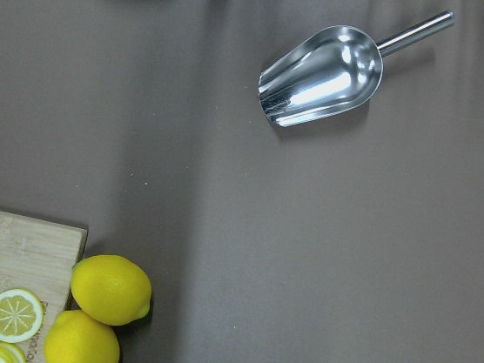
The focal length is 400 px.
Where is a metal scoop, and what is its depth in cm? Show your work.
Pixel: (329, 75)
Opposite edges: (335, 26), (375, 89)
Span in the image = sqrt((375 - 335)^2 + (89 - 26)^2) = 75 px
Actual span: about 8.7 cm
Distance from the camera = focal length * actual span / span in the image = 400 * 8.7 / 75 = 46.4 cm
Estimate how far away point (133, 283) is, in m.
0.43
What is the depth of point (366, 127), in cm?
50.2
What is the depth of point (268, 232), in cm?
48.7
